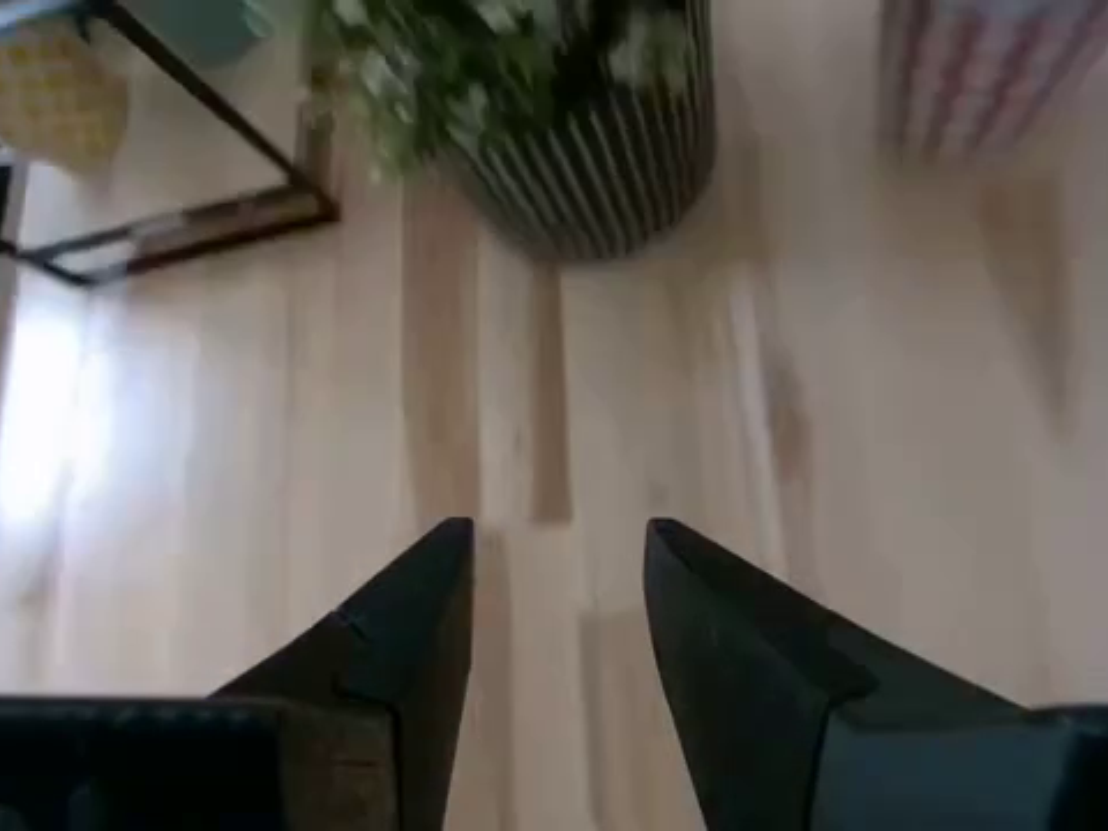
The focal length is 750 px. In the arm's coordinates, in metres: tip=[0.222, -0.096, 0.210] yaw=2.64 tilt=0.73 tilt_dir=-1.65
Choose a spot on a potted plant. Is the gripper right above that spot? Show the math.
Potted plant: at (534, 93)
Spot straight below the gripper: (713, 620)
Error right in the image: about -0.027 m
Error up in the image: about 0.154 m
Image right, in the arm's axes = (cos(yaw), sin(yaw)) = (cos(2.64), sin(2.64)) = (-0.877, 0.481)
Image up, in the arm's axes = (-sin(yaw), cos(yaw)) = (-0.481, -0.877)
Move = error right * image right + error up * image up = -0.027 * (-0.877, 0.481) + 0.154 * (-0.481, -0.877) = (-0.050, -0.148) m
Target = tip + move = (0.222, -0.096) + (-0.050, -0.148) = (0.172, -0.244) m
Distance to move = sqrt((-0.050)^2 + (-0.148)^2) = 0.156 m
Lined up (within 0.02 m)? 0.156 >= 0.02, so no
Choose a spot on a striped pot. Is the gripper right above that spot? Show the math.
Striped pot: at (585, 185)
Spot straight below the gripper: (713, 620)
Error right in the image: about -0.028 m
Error up in the image: about 0.163 m
Image right, in the arm's axes = (cos(yaw), sin(yaw)) = (cos(2.64), sin(2.64)) = (-0.877, 0.481)
Image up, in the arm's axes = (-sin(yaw), cos(yaw)) = (-0.481, -0.877)
Move = error right * image right + error up * image up = -0.028 * (-0.877, 0.481) + 0.163 * (-0.481, -0.877) = (-0.054, -0.156) m
Target = tip + move = (0.222, -0.096) + (-0.054, -0.156) = (0.168, -0.252) m
Distance to move = sqrt((-0.054)^2 + (-0.156)^2) = 0.165 m
Lined up (within 0.02 m)? 0.165 >= 0.02, so no
